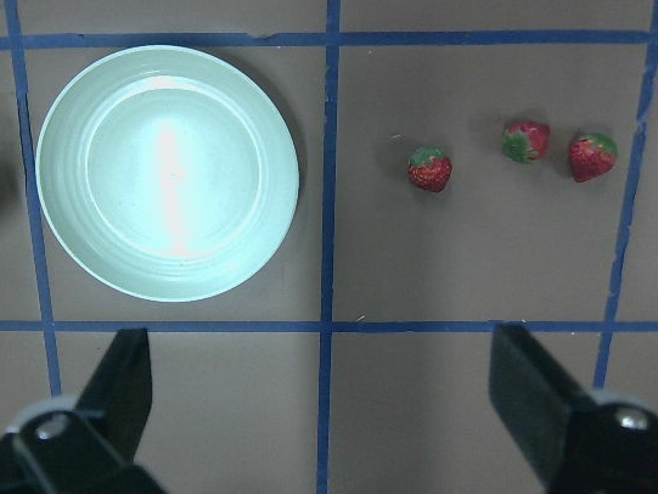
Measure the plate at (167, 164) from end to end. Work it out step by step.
Real size ≈ 19.7 cm
Edges: (37, 173), (297, 173)
Size in pixels = 297 - 37 = 260 px
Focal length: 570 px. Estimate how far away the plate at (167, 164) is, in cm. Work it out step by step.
Distance from the camera = focal length × real size / size in pixels = 570 × 19.7 / 260 = 43.2 cm
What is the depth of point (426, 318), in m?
0.481
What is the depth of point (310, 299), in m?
0.479
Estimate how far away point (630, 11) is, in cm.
41.4
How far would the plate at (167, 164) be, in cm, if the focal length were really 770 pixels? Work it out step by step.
Distance from the camera = focal length × real size / size in pixels = 770 × 19.7 / 260 = 58.3 cm
